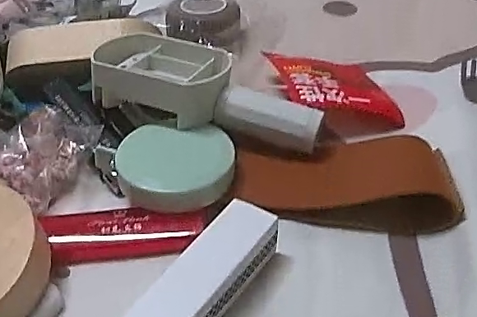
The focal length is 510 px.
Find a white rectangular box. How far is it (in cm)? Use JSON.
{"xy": [201, 288], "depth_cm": 15.6}
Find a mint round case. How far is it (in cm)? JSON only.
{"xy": [176, 161], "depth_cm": 20.4}
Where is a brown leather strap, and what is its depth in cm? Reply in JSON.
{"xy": [353, 190], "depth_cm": 19.0}
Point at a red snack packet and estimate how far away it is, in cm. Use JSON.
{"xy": [332, 91], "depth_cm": 23.2}
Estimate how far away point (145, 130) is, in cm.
21.9
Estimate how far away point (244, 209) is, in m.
0.18
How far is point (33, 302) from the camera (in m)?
0.17
